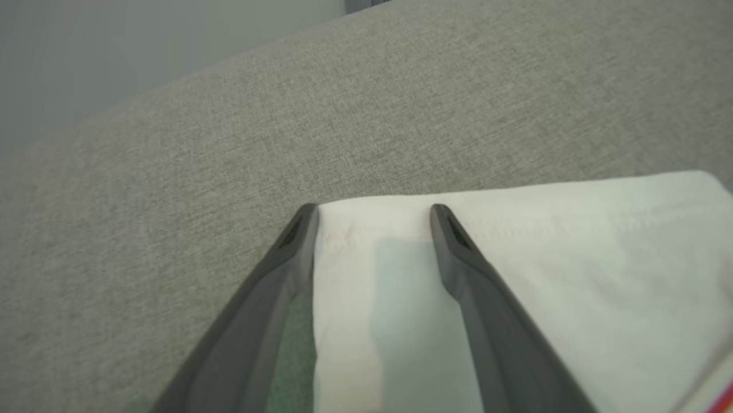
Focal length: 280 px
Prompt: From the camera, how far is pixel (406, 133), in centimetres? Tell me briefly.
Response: Looks like 10.7 cm.

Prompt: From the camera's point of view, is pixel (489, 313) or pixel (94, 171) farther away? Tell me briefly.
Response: Looks like pixel (94, 171).

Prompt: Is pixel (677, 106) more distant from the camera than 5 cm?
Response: Yes

